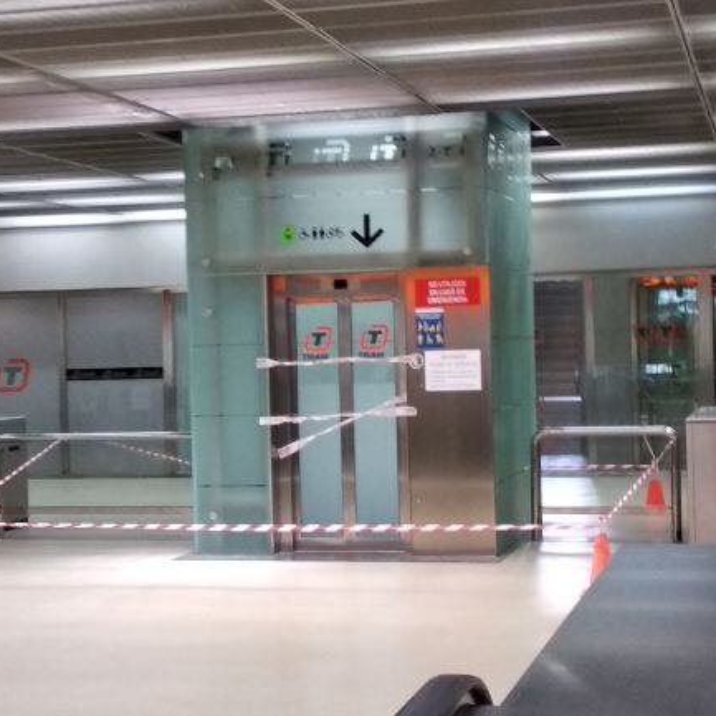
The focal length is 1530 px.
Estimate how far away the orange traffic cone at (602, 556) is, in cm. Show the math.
Edge pixels: (601, 531), (596, 579)
True size ≈ 30.3 cm
Size in the image = √((601 - 596)² + (579 - 531)²) = 48 px
Depth = focal length · true size / size in the image = 1530 · 30.3 / 48 = 965.8 cm
